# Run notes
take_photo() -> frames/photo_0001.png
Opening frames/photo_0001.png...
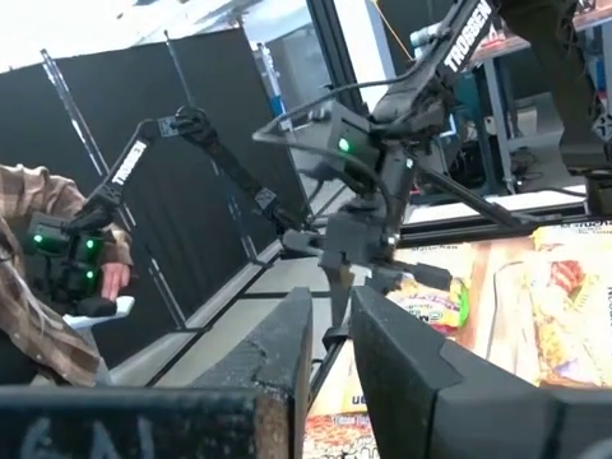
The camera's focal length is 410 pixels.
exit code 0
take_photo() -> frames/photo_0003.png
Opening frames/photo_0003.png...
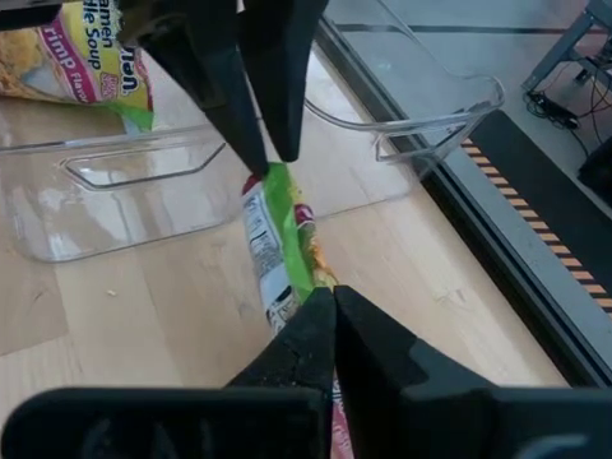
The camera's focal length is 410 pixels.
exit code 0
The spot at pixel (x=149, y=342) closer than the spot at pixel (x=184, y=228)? yes
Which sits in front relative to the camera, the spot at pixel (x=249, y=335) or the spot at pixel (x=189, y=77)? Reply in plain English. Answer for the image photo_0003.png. I'd say the spot at pixel (x=189, y=77).
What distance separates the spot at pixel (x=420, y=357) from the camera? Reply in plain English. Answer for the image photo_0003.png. Close to 6.7 cm.
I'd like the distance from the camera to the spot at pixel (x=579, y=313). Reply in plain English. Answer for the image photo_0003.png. Somewhere near 153.3 cm.
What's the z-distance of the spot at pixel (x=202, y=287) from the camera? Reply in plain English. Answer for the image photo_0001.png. About 272.2 cm from the camera.
